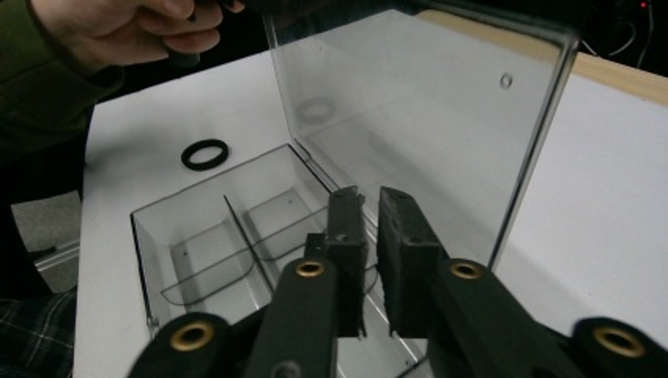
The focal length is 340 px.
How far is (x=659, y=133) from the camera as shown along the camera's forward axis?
286 mm

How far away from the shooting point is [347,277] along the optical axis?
0.072 metres

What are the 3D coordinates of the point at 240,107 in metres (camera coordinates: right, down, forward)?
(-0.113, -0.098, 0.416)

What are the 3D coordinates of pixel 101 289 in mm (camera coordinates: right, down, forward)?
(-170, 73, 249)

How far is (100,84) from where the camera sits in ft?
0.917

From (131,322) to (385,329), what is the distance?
167mm

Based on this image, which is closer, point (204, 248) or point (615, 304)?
point (615, 304)

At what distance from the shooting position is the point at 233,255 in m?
0.226

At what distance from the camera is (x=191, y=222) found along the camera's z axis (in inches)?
10.48

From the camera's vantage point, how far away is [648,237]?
0.718 ft

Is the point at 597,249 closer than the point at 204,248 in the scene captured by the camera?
Yes

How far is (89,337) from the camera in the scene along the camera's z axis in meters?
0.222

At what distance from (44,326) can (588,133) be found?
1.733ft

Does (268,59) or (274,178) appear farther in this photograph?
(268,59)

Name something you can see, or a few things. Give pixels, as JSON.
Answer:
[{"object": "lid", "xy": [418, 101]}]

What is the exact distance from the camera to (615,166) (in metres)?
0.267

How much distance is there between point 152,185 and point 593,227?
0.367 metres

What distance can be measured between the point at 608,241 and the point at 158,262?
0.306 metres
